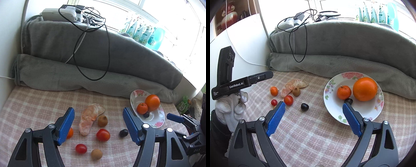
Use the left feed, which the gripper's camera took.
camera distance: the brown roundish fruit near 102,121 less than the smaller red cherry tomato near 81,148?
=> No
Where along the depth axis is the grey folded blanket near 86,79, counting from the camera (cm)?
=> ~26.0 cm
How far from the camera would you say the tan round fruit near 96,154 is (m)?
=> ~0.137 m
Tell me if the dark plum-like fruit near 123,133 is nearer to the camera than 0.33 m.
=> Yes
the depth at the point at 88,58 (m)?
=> ~0.271 m
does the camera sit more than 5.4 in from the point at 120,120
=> Yes
